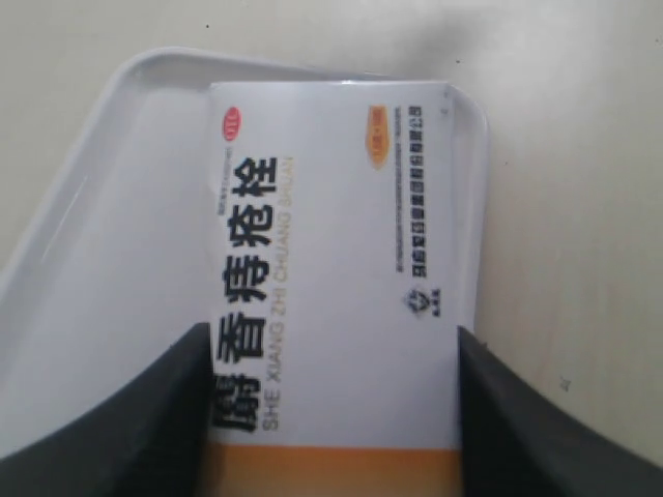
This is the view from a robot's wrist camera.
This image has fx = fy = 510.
**Question:** closer to camera: point (144, 119) or point (57, 267)?
**Answer:** point (57, 267)

**Question:** Give me the range from the camera to point (272, 312). Report lengths in centimeters. No need to be exact. Just the number.
**Answer:** 10

**Question:** Tell me the distance from the viewpoint to point (311, 345). Report lengths in centimeters. No need to be exact. Just the number.
**Answer:** 10

**Question:** I want the depth gap: how far behind point (412, 465) is point (552, 293) in centimeters? No need to be exact. Just the number.
**Answer:** 11

**Question:** Would you say point (353, 403) sits under 4.9 cm away from the camera? Answer yes or no.
**Answer:** No

**Question:** Give me the direct distance from point (57, 267) to point (552, 293). Report lengths in centimeters. No need to be exact. Just the number.
**Answer:** 22

